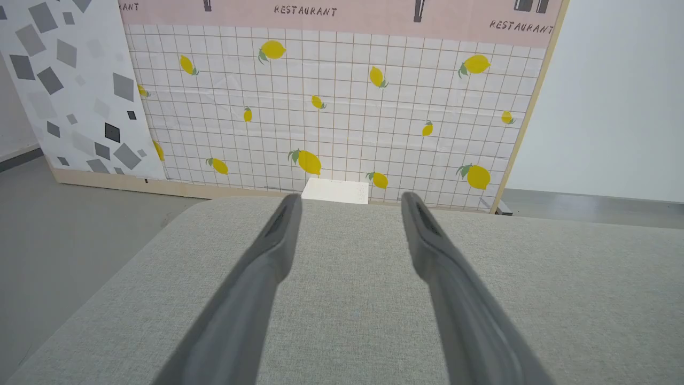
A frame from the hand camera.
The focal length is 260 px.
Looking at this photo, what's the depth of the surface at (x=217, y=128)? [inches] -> 35.7 inches from the camera.
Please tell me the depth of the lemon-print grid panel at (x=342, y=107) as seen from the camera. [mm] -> About 832 millimeters.
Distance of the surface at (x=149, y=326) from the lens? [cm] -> About 23.2 centimeters from the camera.
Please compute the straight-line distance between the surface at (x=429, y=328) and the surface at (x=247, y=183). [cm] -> Close to 90.1 centimeters.
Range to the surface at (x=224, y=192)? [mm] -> The camera is 1033 millimeters from the surface at (x=224, y=192).
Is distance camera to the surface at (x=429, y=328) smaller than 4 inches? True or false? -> false
